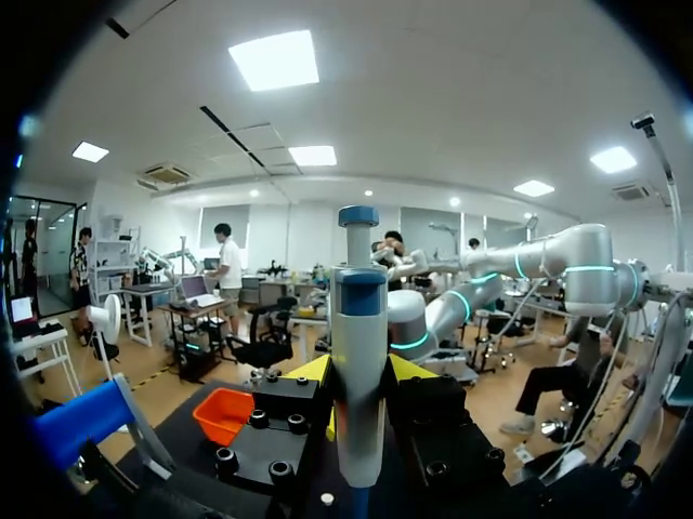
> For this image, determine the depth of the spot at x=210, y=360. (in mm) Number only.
2069
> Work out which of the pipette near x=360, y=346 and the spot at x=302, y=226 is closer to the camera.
pipette near x=360, y=346
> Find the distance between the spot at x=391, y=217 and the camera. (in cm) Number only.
525.4
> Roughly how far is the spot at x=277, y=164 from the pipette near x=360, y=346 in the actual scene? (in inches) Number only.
145.6
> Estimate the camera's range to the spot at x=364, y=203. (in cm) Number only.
512.5
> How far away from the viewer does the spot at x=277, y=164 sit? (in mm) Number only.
3148
